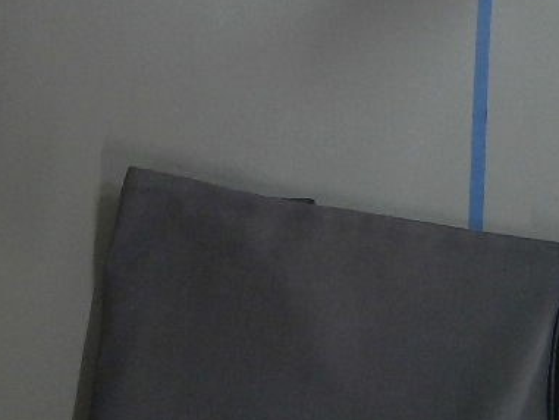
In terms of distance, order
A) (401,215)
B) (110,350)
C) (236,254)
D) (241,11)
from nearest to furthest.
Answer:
(110,350)
(236,254)
(241,11)
(401,215)

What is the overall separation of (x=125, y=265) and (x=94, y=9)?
0.111m

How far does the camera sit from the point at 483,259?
1.201 feet

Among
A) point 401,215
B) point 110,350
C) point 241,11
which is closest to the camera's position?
point 110,350

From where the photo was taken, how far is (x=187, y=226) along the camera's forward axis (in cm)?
29.1

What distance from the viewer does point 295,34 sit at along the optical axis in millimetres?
335

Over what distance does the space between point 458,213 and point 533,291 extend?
6.2 centimetres

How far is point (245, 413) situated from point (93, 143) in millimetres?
131

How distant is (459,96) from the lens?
378 millimetres

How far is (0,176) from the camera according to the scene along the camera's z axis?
0.867 ft

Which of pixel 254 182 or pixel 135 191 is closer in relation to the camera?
pixel 135 191

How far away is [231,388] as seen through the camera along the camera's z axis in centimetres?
29.2

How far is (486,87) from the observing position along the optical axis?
0.388 m

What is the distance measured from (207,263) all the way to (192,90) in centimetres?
7.8

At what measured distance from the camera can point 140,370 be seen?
27.6 cm

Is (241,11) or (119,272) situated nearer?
(119,272)

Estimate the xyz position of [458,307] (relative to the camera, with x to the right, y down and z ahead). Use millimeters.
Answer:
(91, 50, 354)

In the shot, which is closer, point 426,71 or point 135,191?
point 135,191

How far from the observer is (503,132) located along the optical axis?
38.9cm

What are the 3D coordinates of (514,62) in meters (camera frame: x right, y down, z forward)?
(0.138, -0.087, 0.401)

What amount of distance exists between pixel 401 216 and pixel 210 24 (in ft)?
0.442

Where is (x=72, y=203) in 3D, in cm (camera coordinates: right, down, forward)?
(-8.4, -0.3, 27.6)

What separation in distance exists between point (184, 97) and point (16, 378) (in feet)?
0.441
